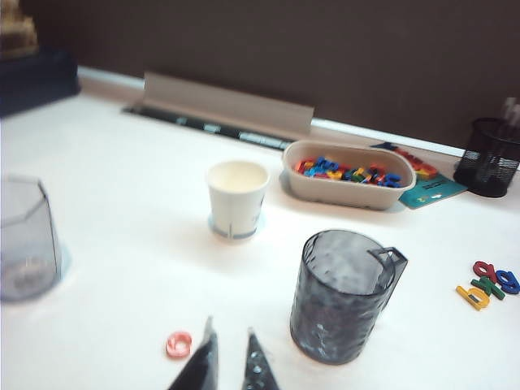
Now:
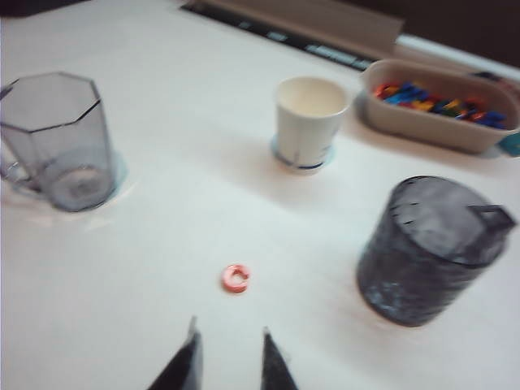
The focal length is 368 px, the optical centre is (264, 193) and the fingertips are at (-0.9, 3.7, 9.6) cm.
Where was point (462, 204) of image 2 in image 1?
[364, 249]
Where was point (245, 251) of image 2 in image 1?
[187, 318]
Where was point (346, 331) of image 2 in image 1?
[284, 378]
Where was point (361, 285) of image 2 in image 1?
[294, 334]
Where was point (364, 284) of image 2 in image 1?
[295, 332]
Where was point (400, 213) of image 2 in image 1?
[317, 264]
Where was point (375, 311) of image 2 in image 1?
[308, 356]
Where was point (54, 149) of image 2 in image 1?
[2, 247]
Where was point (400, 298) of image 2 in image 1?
[325, 338]
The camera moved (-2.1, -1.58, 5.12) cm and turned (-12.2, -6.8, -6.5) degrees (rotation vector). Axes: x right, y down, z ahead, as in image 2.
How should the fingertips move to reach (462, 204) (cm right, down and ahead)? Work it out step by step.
In image 1: (364, 249)
Lens distortion: small
With the camera's turn undone = (364, 249) rotated by (12.2, 6.8, 6.5) degrees = (408, 185)
Parallax in x = 408 - 462 = -54 px
Pixels from centre = 408 - 264 = 144 px
Depth = (focal length · move right - pixels from centre · move ahead) / parallax = (368 · (-2.1) - 144 · 5.12) / (-54) = (-772.8 - 737.28) / (-54) = -1510.08 / (-54) = 28.0 cm
Right of the camera ≈ 14.9 cm
Down from the camera ≈ 0.8 cm
Offset = (right, down, depth) - fingertips = (14.9, 0.8, 28.0) - (-0.9, 3.7, 9.6) = (15.8, -2.9, 18.4) cm
Would the fingertips close on that exact spot? no
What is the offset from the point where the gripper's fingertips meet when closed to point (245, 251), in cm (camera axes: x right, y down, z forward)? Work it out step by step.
In image 1: (187, 318)
Lens distortion: small
With the camera's turn undone = (187, 318) rotated by (12.2, 6.8, 6.5) degrees = (226, 228)
Parallax in y = 228 - 251 = -23 px
Pixels from centre = 228 - 193 = 35 px
Depth = (focal length · move down - pixels from centre · move ahead) / parallax = (368 · (-1.58) - 35 · 5.12) / (-23) = (-581.44 - 179.2) / (-23) = -760.64 / (-23) = 33.1 cm
Right of the camera = (x - centre x) · depth / focal length = (245 - 264) · 33.1 / 368 = -1.7 cm
Down from the camera = (y - centre y) · depth / focal length = (251 - 193) · 33.1 / 368 = 5.2 cm
Offset = (right, down, depth) - fingertips = (-1.7, 5.2, 33.1) - (-0.9, 3.7, 9.6) = (-0.8, 1.5, 23.5) cm
Would the fingertips close on that exact spot? no
